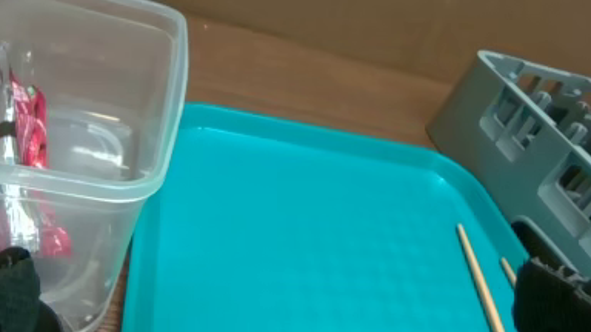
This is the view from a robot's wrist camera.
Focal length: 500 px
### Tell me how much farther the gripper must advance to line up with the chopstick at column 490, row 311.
The chopstick at column 490, row 311: 17.1 centimetres.

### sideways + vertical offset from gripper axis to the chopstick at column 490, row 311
You'd move 14.5 centimetres right and 20.7 centimetres down.

